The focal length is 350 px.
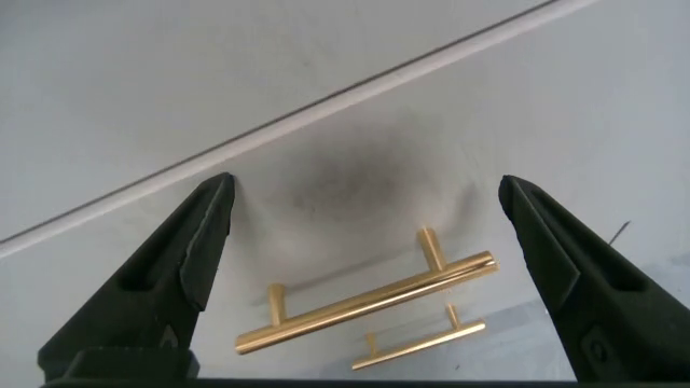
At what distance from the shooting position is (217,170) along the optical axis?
0.131m
